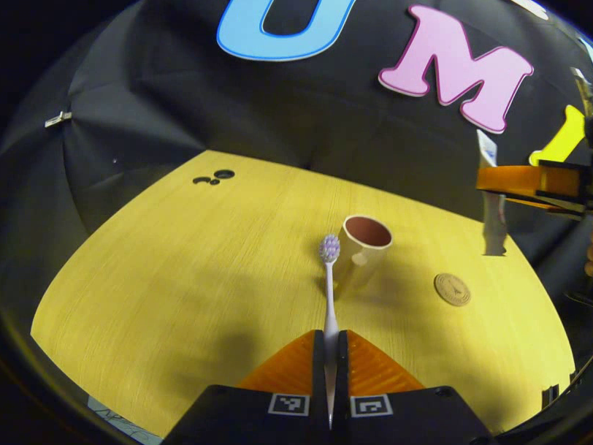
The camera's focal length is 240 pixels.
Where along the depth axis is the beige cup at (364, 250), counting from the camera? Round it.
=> 29 cm.
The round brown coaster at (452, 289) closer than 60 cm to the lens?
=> Yes.
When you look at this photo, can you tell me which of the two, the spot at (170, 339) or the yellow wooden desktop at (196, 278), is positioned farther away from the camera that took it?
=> The yellow wooden desktop at (196, 278).
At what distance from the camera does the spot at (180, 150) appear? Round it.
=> 60 cm.
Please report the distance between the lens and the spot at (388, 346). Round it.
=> 25 cm.
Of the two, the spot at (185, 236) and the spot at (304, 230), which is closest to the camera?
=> The spot at (185, 236).
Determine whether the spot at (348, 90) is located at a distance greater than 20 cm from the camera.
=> Yes.
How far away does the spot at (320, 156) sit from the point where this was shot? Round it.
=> 59 cm.
